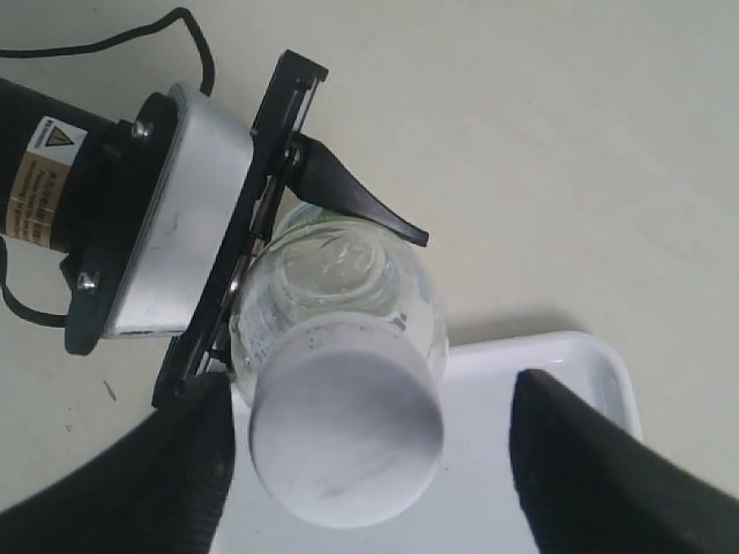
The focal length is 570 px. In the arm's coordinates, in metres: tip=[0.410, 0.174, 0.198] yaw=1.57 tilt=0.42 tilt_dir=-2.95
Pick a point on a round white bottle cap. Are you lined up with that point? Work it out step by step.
Round white bottle cap: pixel (348, 426)
Where the gripper would land: (375, 415)
Offset right in the image ≈ -0.005 m
Offset up in the image ≈ 0.000 m
Image right, in the arm's axes = (cos(yaw), sin(yaw)) = (cos(1.57), sin(1.57)) = (0.001, 1.000)
Image up, in the arm's axes = (-sin(yaw), cos(yaw)) = (-1.000, 0.001)
Move = offset right * image right + offset up * image up = -0.005 * (0.001, 1.000) + 0.000 * (-1.000, 0.001) = (0.000, -0.005) m
Goal = tip + move = (0.410, 0.174) + (0.000, -0.005) = (0.410, 0.169) m
Distance to move = sqrt(0.000^2 + (-0.005)^2) = 0.005 m
Lined up (within 0.02 m)? 0.005 < 0.02, so yes
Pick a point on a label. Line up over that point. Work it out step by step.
Label: pixel (52, 149)
Where the gripper would land: (375, 415)
Offset right in the image ≈ -0.117 m
Offset up in the image ≈ 0.073 m
Image right, in the arm's axes = (cos(yaw), sin(yaw)) = (cos(1.57), sin(1.57)) = (0.001, 1.000)
Image up, in the arm's axes = (-sin(yaw), cos(yaw)) = (-1.000, 0.001)
Move = offset right * image right + offset up * image up = -0.117 * (0.001, 1.000) + 0.073 * (-1.000, 0.001) = (-0.073, -0.117) m
Goal = tip + move = (0.410, 0.174) + (-0.073, -0.117) = (0.337, 0.057) m
Distance to move = sqrt((-0.073)^2 + (-0.117)^2) = 0.138 m
Already lined up (within 0.02 m)? 0.138 >= 0.02, so no
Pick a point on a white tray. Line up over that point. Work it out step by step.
White tray: pixel (468, 513)
Where the gripper would land: (375, 415)
Offset right in the image ≈ 0.043 m
Offset up in the image ≈ -0.100 m
Image right, in the arm's axes = (cos(yaw), sin(yaw)) = (cos(1.57), sin(1.57)) = (0.001, 1.000)
Image up, in the arm's axes = (-sin(yaw), cos(yaw)) = (-1.000, 0.001)
Move = offset right * image right + offset up * image up = 0.043 * (0.001, 1.000) + (-0.100) * (-1.000, 0.001) = (0.100, 0.043) m
Goal = tip + move = (0.410, 0.174) + (0.100, 0.043) = (0.510, 0.217) m
Distance to move = sqrt(0.100^2 + 0.043^2) = 0.109 m
Already lined up (within 0.02 m)? 0.109 >= 0.02, so no
